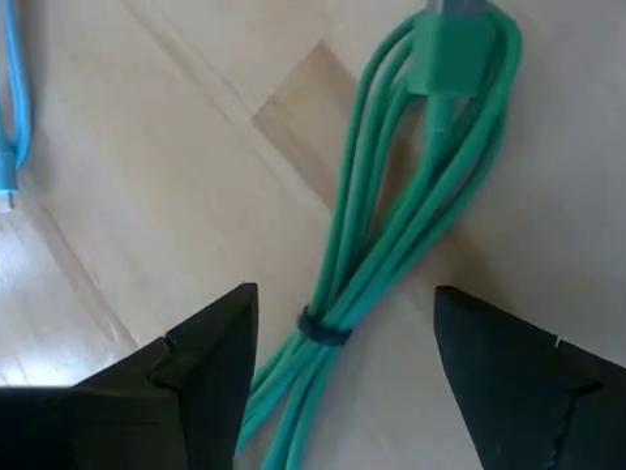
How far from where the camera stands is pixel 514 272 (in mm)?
105

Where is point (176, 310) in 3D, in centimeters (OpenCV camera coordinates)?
(-4.6, 2.5, 14.3)

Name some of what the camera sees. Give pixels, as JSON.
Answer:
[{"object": "bundled green USB cable", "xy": [412, 222]}]

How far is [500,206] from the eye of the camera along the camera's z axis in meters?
0.106

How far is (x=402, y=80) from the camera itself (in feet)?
0.352

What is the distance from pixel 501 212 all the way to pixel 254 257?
0.233 feet

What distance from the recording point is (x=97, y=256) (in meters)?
0.155

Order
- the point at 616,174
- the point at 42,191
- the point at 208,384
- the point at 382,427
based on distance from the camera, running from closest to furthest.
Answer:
the point at 208,384
the point at 616,174
the point at 382,427
the point at 42,191

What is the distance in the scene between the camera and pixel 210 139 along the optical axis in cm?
13.6

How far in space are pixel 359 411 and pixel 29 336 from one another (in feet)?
0.454

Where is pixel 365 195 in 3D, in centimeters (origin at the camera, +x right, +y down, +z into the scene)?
(1.4, -1.0, 11.0)

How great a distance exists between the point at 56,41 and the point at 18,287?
9.9 cm

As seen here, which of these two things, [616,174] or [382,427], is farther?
[382,427]

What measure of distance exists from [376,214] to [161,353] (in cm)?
6.7

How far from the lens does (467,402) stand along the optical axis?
8.8 centimetres

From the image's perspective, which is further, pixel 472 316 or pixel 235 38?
pixel 235 38

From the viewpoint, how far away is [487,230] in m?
0.107

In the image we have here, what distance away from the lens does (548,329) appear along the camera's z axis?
4.03 inches
